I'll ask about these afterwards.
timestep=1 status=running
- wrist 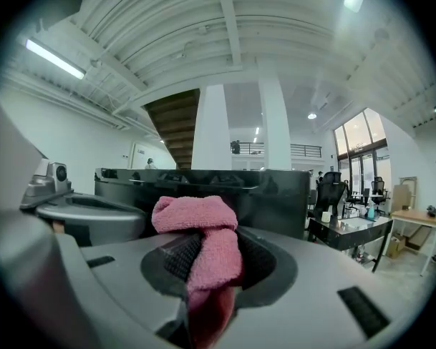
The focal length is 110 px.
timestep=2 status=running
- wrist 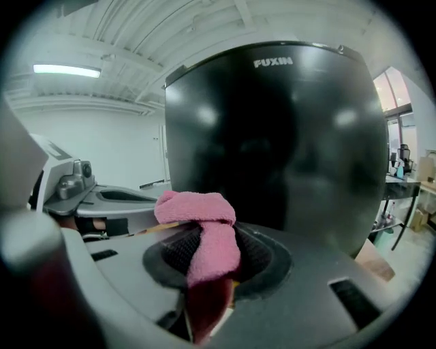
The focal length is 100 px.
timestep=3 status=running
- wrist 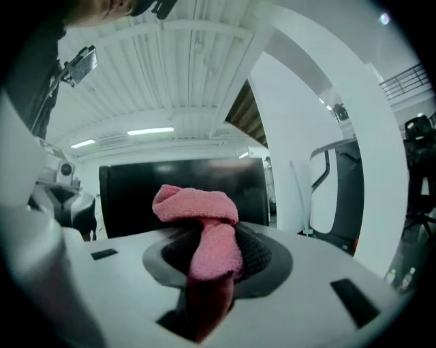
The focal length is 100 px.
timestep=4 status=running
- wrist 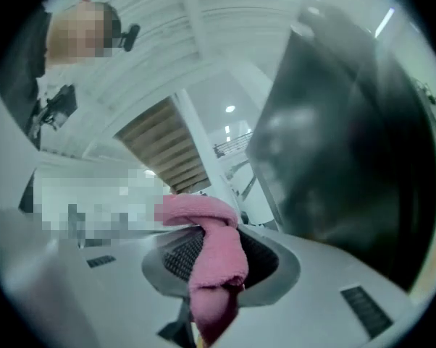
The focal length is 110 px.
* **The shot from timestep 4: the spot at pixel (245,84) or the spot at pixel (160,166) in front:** The spot at pixel (245,84).
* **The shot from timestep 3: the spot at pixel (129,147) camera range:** 9.5 feet.
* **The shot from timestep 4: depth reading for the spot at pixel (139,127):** 5.5 feet.
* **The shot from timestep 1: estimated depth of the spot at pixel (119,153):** 8.4 feet.
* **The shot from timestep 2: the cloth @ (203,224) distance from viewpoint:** 0.3 feet.
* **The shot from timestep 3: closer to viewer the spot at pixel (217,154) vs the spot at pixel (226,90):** The spot at pixel (226,90).
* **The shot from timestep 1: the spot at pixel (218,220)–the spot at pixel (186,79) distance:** 6.3 feet.
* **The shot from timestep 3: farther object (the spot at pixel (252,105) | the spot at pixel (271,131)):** The spot at pixel (252,105).
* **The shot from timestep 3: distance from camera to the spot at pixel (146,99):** 5.3 feet.
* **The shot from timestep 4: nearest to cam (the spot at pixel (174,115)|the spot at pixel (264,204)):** The spot at pixel (264,204).
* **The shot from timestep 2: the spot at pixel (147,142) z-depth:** 9.7 feet.
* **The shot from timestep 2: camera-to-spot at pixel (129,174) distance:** 8.0 feet.
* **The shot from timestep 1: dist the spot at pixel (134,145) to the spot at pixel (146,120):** 3.7 feet.
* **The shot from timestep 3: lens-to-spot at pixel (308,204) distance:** 3.6 feet.
